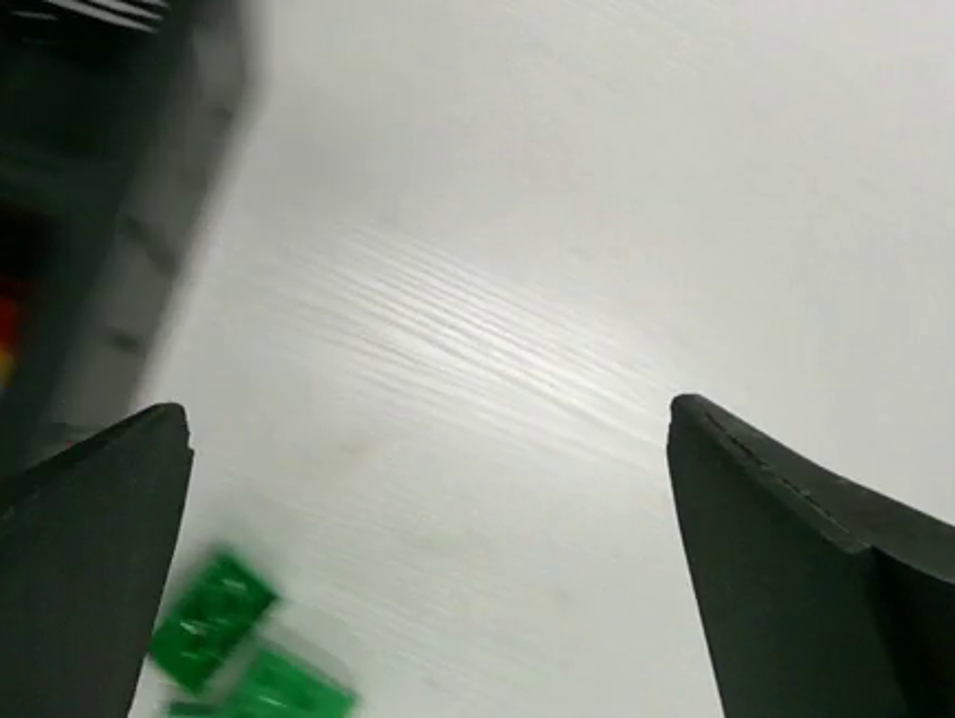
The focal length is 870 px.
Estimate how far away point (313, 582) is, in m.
0.349
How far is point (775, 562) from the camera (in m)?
0.100
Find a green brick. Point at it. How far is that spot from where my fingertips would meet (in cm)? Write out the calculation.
Where the fingertips would meet: at (427, 418), depth ≈ 14.9 cm
Green brick: at (221, 608), depth ≈ 32.5 cm
Ahead = object depth - fingertip depth = 32.5 - 14.9 = 17.6 cm
Right of the fingertips ≈ -8.3 cm
Down from the fingertips ≈ 9.4 cm
Distance = √(ahead² + right² + down²) = √(17.6² + (-8.3)² + 9.4²) = 21.6 cm
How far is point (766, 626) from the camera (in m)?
0.103
